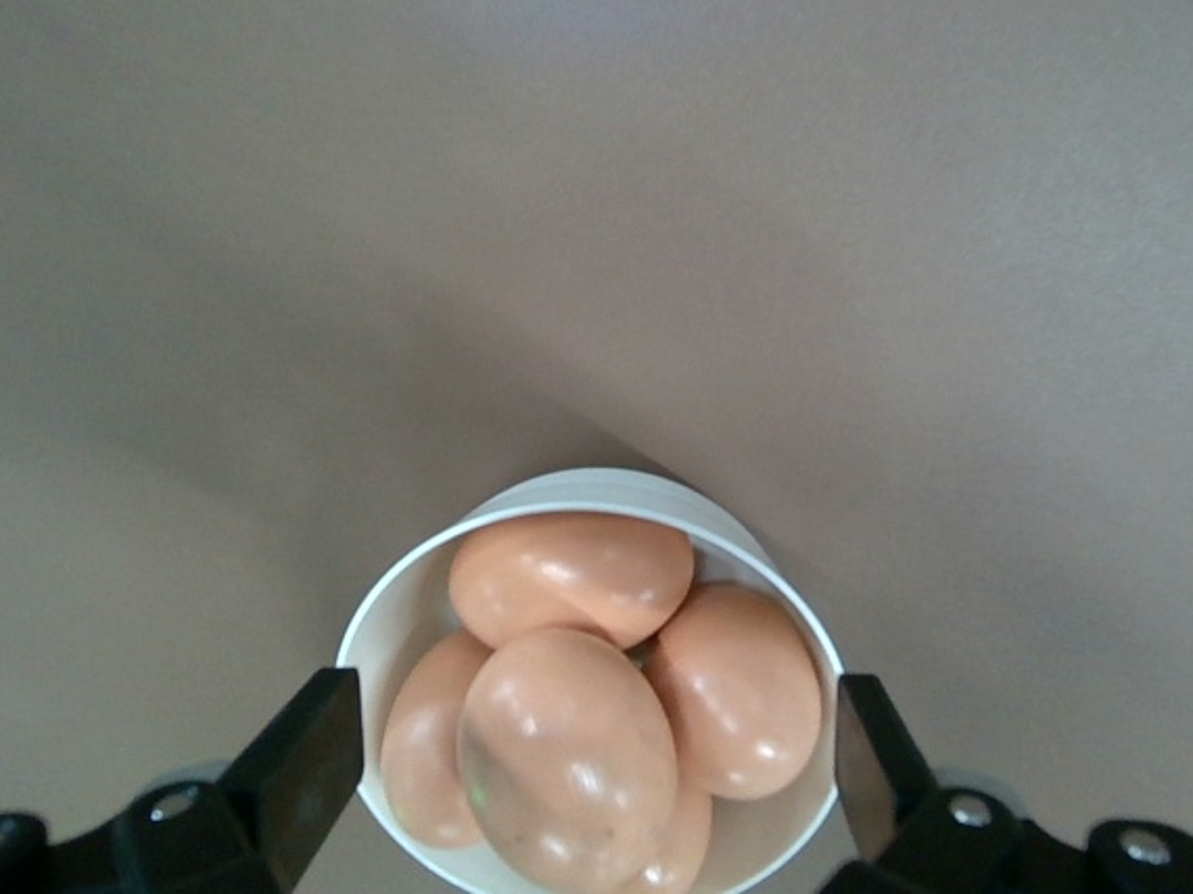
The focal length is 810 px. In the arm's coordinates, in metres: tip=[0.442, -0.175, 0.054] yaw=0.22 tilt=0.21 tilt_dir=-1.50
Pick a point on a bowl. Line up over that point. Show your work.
Bowl: at (615, 502)
Spot straight below the gripper: (605, 690)
Gap right in the picture ≈ 0.001 m
Gap up in the picture ≈ 0.029 m
Picture right, in the arm's axes = (cos(yaw), sin(yaw)) = (cos(0.22), sin(0.22)) = (0.976, 0.218)
Picture up, in the arm's axes = (-sin(yaw), cos(yaw)) = (-0.218, 0.976)
Move = gap right × picture right + gap up × picture up = 0.001 × (0.976, 0.218) + 0.029 × (-0.218, 0.976) = (-0.005, 0.029) m
Target = tip + move = (0.442, -0.175) + (-0.005, 0.029) = (0.437, -0.146) m
Length of the move = √((-0.005)² + 0.029²) = 0.029 m
Lined up before the move (within 0.02 m)? 0.029 ≥ 0.02, so no
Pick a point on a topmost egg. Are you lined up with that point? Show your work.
Topmost egg: at (567, 753)
Spot straight below the gripper: (605, 690)
Gap right in the picture ≈ -0.007 m
Gap up in the picture ≈ -0.008 m
Picture right, in the arm's axes = (cos(yaw), sin(yaw)) = (cos(0.22), sin(0.22)) = (0.976, 0.218)
Picture up, in the arm's axes = (-sin(yaw), cos(yaw)) = (-0.218, 0.976)
Move = gap right × picture right + gap up × picture up = -0.007 × (0.976, 0.218) + (-0.008) × (-0.218, 0.976) = (-0.005, -0.009) m
Target = tip + move = (0.442, -0.175) + (-0.005, -0.009) = (0.437, -0.184) m
Length of the move = √((-0.005)² + (-0.009)²) = 0.010 m
Lined up (within 0.02 m)? 0.010 < 0.02, so yes
